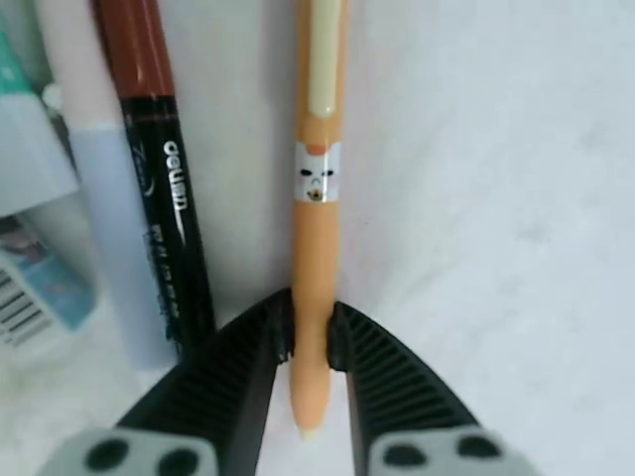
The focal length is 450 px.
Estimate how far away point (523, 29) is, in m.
0.124
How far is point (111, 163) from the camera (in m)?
0.116
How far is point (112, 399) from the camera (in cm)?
14.9
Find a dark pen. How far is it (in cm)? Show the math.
Pixel: (164, 189)
Edges: (137, 178), (186, 167)
Size in the image = sqrt((186 - 137)^2 + (178 - 167)^2) = 50 px
Actual size ≈ 1.3 cm
Distance from the camera = focal length * actual size / size in the image = 450 * 1.3 / 50 = 11.7 cm
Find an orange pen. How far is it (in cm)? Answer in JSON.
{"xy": [316, 198], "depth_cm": 12.5}
